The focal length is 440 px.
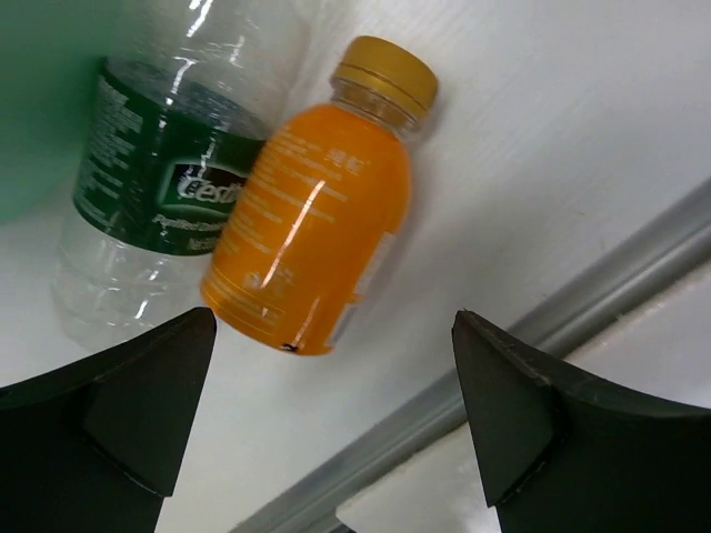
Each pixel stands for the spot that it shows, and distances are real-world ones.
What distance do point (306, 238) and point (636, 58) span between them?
0.151 meters

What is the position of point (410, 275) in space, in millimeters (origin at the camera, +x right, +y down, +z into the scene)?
(32, 3, 220)

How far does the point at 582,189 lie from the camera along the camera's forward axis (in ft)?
0.638

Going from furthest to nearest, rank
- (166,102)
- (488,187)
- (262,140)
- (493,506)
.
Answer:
(488,187) → (262,140) → (166,102) → (493,506)

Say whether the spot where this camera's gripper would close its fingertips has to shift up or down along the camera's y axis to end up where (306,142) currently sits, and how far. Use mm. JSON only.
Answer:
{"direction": "up", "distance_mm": 61}

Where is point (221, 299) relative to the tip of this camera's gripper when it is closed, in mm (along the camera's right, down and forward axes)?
(-40, -6, 9)

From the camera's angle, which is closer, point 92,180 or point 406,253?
point 92,180

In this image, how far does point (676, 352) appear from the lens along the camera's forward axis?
21.4cm

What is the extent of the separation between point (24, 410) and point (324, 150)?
111 mm

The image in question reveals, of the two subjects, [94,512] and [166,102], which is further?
[166,102]

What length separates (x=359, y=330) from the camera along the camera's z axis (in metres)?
0.236

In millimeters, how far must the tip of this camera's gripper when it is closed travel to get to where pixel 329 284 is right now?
13

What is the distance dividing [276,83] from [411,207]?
8.2 cm

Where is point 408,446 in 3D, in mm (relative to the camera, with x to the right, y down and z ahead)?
(37, 106, 262)

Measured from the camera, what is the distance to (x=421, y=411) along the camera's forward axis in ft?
0.828

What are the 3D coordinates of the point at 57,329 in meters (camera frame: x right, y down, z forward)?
(-0.174, 0.035, 0.259)

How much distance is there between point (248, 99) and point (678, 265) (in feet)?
0.687

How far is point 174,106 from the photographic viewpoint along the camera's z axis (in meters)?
0.146

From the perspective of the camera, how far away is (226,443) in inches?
11.01

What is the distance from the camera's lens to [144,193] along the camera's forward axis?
0.154 metres

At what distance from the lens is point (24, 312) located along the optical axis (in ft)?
0.842

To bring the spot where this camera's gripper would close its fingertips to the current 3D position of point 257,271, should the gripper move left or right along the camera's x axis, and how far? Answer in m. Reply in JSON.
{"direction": "left", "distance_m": 0.026}

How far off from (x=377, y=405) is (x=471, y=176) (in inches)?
5.52

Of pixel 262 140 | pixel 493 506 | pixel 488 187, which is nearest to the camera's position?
pixel 493 506

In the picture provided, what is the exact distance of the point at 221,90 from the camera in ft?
0.555

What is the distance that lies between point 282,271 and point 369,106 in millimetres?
66
